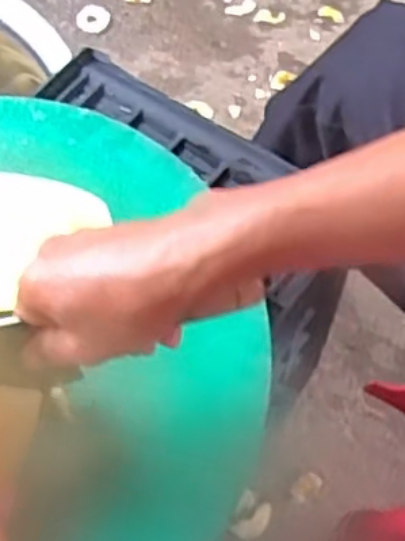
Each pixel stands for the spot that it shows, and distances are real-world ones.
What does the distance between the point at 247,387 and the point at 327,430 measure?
1.250 ft

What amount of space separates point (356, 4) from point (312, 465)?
2.183 feet

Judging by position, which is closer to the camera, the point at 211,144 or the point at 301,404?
the point at 211,144

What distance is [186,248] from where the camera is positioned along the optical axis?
0.366 m

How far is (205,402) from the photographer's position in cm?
52.6

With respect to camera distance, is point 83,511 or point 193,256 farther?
point 83,511

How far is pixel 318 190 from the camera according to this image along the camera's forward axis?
1.165 feet

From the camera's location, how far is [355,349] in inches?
36.51

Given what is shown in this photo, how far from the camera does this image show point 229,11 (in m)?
1.166

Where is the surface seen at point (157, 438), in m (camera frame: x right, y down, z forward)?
(-0.028, 0.103, 0.514)

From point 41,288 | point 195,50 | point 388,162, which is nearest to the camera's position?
point 388,162

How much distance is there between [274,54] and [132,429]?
750 mm

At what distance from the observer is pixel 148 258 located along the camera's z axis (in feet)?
1.230

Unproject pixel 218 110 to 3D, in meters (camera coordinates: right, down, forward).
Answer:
(0.022, -0.215, 1.081)

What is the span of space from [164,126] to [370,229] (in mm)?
349

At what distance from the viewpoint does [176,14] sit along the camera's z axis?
116.9 cm

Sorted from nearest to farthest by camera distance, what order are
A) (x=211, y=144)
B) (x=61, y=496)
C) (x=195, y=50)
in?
(x=61, y=496)
(x=211, y=144)
(x=195, y=50)

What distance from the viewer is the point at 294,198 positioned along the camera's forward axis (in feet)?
1.170

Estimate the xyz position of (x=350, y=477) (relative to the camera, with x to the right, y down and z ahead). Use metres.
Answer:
(0.148, 0.208, 0.864)

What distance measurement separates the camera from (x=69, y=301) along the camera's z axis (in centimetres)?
38.4

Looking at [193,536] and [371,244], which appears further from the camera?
[193,536]

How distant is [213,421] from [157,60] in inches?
28.65

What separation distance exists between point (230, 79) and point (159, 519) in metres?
0.748
